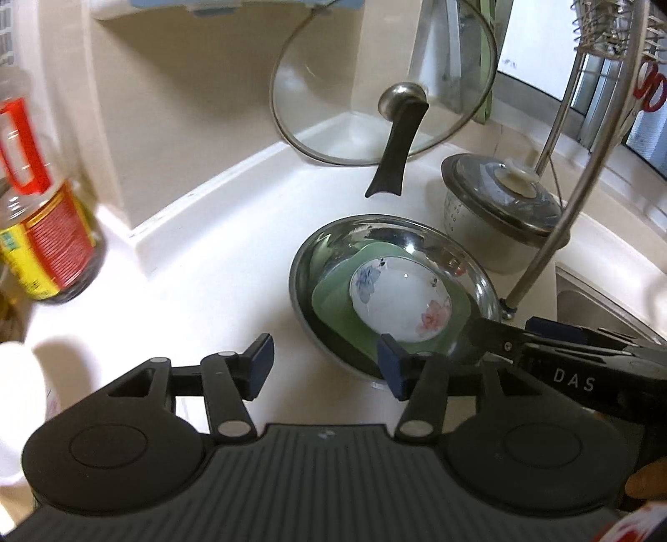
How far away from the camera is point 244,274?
0.318 m

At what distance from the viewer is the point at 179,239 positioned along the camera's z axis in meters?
0.312

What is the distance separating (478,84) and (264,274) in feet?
1.473

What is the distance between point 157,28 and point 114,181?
5.56 inches

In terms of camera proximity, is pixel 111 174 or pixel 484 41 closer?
pixel 111 174

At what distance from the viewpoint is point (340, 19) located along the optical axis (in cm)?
38.4

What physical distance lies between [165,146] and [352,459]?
29.9cm

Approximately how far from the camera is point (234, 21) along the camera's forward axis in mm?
235

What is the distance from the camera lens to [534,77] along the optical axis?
18.07 inches

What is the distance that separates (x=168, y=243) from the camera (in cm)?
29.9

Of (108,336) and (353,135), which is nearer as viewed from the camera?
(108,336)

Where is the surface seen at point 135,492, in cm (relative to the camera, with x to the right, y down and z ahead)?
(-3.3, 4.0, 3.5)

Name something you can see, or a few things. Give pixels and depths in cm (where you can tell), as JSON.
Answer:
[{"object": "white floral bowl", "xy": [400, 300], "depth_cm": 30.1}, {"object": "green square plate", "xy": [334, 300], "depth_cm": 29.0}, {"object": "steel plate", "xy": [438, 238], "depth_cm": 33.7}, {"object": "lidded pot", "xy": [505, 209], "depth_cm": 30.1}, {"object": "oil bottle", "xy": [46, 217]}, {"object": "glass lid", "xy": [384, 84]}]

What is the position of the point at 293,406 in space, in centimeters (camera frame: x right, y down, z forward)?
(-2.5, 11.5, 22.6)

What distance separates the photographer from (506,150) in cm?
45.4

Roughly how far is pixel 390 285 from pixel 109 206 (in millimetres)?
311

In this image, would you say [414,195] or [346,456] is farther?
[414,195]

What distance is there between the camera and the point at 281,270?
1.074ft
